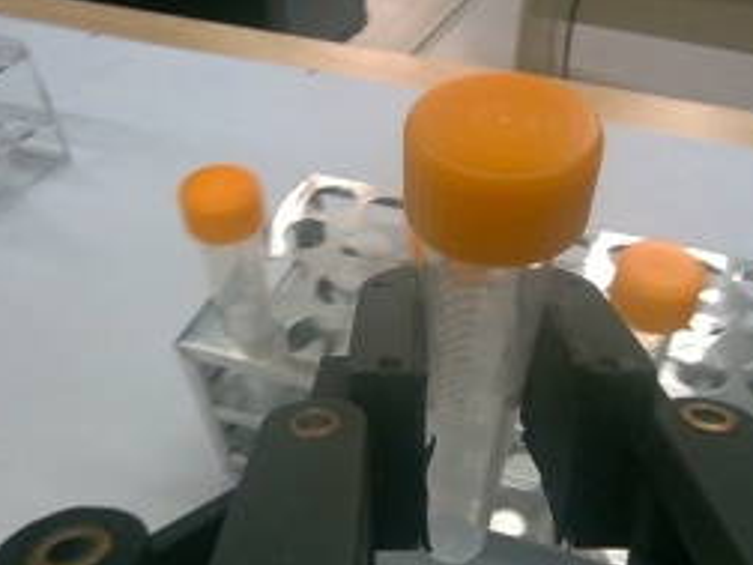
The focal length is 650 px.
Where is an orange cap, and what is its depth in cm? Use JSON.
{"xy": [503, 133], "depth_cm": 6.2}
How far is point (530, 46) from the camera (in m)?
1.576
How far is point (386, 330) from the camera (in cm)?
8.5
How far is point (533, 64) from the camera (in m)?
1.597
